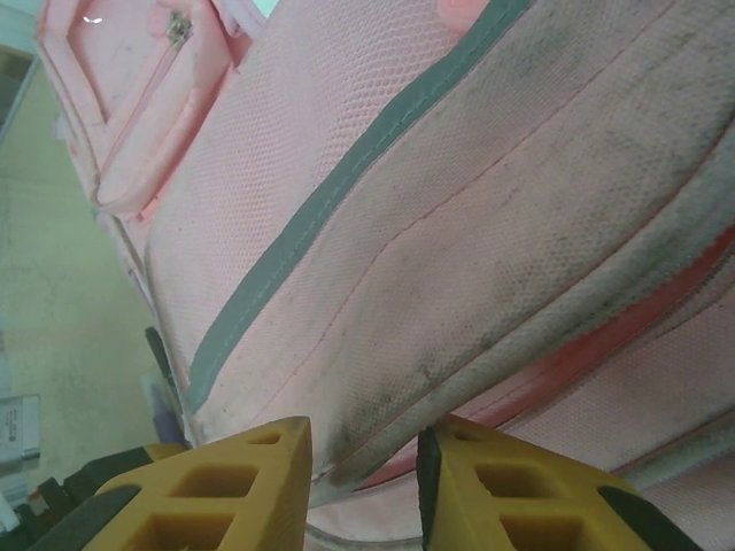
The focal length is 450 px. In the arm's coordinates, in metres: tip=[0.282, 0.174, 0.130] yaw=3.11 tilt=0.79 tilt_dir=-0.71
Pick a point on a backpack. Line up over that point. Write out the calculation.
Backpack: pixel (459, 230)
Where the gripper would land: (374, 444)
Gap right in the image ≈ 0.021 m
Gap up in the image ≈ 0.044 m
Image right, in the arm's axes = (cos(yaw), sin(yaw)) = (cos(3.11), sin(3.11)) = (-1.000, 0.032)
Image up, in the arm's axes = (-sin(yaw), cos(yaw)) = (-0.032, -1.000)
Move = gap right × image right + gap up × image up = 0.021 × (-1.000, 0.032) + 0.044 × (-0.032, -1.000) = (-0.022, -0.043) m
Target = tip + move = (0.282, 0.174) + (-0.022, -0.043) = (0.260, 0.131) m
Length of the move = √((-0.022)² + (-0.043)²) = 0.048 m
Lined up before moving (within 0.02 m)? 0.048 ≥ 0.02, so no
